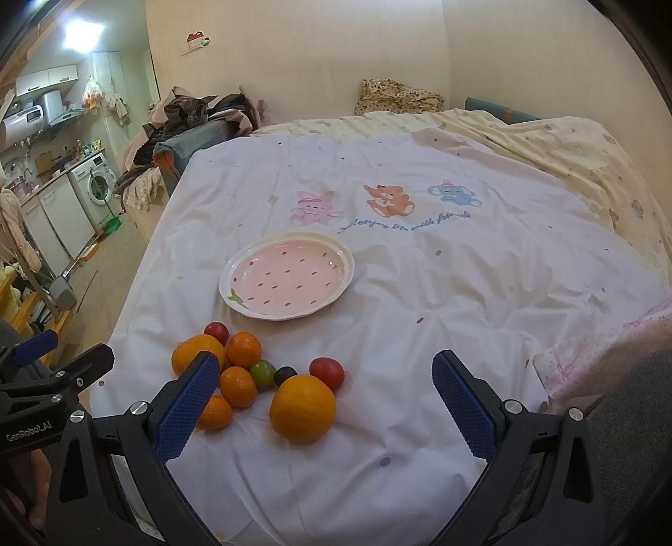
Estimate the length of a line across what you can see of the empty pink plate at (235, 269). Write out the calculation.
Actual size: about 19.7 cm
Edge pixels: (219, 287), (354, 265)
Size in the image = sqrt((354 - 219)^2 + (287 - 265)^2) = 137 px
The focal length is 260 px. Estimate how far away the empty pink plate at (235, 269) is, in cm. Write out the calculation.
Distance = focal length * actual size / size in the image = 260 * 19.7 / 137 = 37.4 cm
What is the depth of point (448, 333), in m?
0.264
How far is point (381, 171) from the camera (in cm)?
63.3
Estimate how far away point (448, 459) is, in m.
0.164
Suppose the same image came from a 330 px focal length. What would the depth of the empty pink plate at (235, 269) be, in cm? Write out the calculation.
Distance = focal length * actual size / size in the image = 330 * 19.7 / 137 = 47.5 cm
